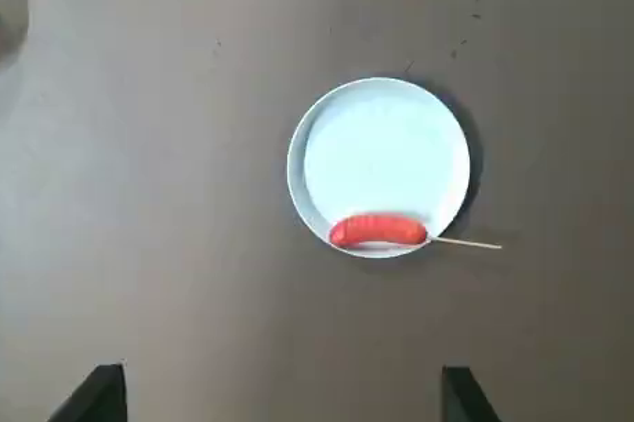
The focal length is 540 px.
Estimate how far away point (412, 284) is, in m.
0.575
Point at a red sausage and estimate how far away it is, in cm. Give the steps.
Pixel: (359, 229)
Edges: (330, 231), (424, 228)
Size in pixels = √((424 - 330)² + (231 - 228)²) = 94 px
True size ≈ 9.4 cm
Depth = focal length × true size / size in pixels = 540 × 9.4 / 94 = 54.0 cm
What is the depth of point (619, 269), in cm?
55.8
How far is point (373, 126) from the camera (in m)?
0.546
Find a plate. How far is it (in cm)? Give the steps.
Pixel: (377, 146)
Edges: (287, 165), (468, 151)
Size in pixels = √((468 - 287)² + (165 - 151)²) = 182 px
True size ≈ 18.2 cm
Depth = focal length × true size / size in pixels = 540 × 18.2 / 182 = 54.0 cm
